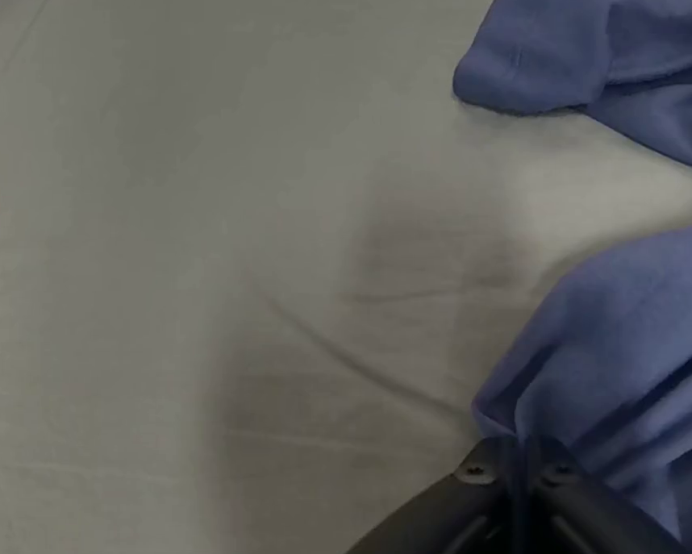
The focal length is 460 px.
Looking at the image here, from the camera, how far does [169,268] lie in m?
0.161

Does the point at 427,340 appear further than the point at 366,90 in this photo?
No

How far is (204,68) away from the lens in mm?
207

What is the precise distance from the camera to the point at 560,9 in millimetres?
136

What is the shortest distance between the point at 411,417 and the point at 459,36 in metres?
0.151

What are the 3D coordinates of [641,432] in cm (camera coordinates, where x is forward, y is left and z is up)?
(9.6, -7.2, -4.3)

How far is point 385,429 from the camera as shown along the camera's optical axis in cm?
11.9

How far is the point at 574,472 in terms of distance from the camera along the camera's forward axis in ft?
0.261

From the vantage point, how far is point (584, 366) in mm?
103

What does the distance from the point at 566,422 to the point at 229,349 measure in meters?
0.099

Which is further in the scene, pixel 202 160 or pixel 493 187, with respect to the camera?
pixel 202 160

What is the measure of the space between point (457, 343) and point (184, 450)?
0.089 meters

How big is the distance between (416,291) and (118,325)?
0.109 meters

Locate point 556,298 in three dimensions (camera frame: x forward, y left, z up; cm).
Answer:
(10.8, -5.3, -0.6)

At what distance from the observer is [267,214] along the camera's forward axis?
0.517 feet

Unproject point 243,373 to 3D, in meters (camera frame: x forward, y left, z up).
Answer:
(0.137, 0.032, -0.028)

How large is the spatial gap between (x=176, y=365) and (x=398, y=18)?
0.545 ft

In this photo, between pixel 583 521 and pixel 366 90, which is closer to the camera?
pixel 583 521

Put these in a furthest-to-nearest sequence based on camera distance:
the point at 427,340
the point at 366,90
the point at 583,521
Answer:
the point at 366,90 > the point at 427,340 > the point at 583,521

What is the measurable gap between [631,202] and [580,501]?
0.318 ft

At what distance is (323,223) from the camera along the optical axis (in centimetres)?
15.0

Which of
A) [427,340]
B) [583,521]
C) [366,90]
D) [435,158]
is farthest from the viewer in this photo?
[366,90]

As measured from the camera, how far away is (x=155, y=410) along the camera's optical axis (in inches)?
5.57
